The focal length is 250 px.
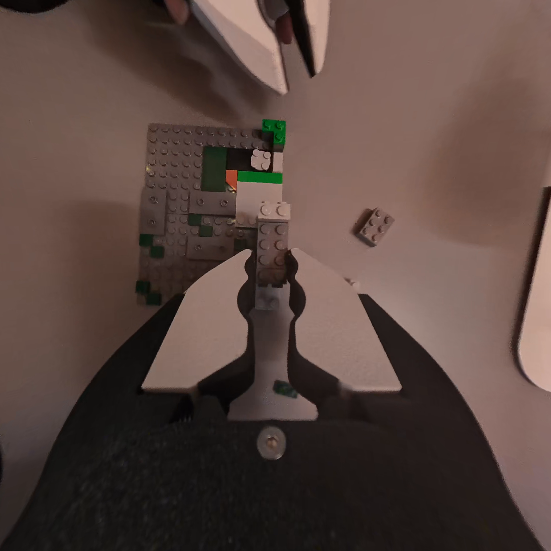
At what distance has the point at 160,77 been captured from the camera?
0.178 metres

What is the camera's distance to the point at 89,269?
0.170m

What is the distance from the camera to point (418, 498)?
4.4 centimetres

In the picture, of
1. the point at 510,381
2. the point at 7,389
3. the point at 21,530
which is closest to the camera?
the point at 21,530

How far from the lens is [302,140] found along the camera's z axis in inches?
7.29

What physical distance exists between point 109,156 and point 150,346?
0.549 feet

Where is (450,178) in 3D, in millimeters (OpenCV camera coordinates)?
(136, -76, 193)

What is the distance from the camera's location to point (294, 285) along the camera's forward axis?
4.01 inches

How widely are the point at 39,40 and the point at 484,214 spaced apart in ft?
1.164

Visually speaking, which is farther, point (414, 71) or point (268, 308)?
point (414, 71)

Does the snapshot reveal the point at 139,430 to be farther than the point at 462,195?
No

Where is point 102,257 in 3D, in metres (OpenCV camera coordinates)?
(-0.122, -0.013, 0.171)

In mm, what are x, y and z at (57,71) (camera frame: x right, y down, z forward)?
(-157, -147, 172)

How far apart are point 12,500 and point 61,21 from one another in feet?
1.088

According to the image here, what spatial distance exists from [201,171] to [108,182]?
2.63 inches

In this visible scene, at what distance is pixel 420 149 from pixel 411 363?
18.8 centimetres

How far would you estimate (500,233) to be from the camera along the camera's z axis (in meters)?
0.195

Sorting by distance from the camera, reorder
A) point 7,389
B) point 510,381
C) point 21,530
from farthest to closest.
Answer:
1. point 510,381
2. point 7,389
3. point 21,530

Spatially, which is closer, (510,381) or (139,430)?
(139,430)

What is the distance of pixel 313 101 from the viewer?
18.7 centimetres

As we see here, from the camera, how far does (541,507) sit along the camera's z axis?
0.625ft

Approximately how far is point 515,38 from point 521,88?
43 mm

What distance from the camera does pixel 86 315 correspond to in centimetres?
16.9
